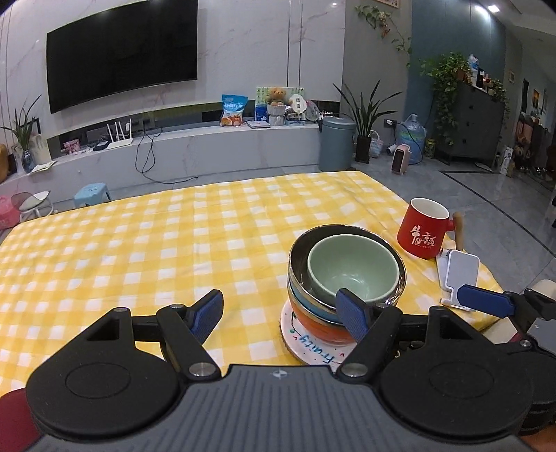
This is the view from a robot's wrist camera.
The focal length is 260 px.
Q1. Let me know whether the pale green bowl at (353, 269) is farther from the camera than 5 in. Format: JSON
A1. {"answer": true}

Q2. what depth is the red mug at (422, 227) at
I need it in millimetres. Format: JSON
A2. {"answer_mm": 401}

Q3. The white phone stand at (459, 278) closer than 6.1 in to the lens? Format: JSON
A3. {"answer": false}

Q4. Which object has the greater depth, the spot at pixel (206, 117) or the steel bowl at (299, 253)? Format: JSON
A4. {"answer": "spot at pixel (206, 117)"}

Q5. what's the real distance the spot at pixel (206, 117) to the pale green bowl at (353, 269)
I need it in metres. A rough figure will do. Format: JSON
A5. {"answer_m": 1.88}

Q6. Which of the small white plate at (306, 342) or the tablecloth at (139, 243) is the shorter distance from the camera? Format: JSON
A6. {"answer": "small white plate"}

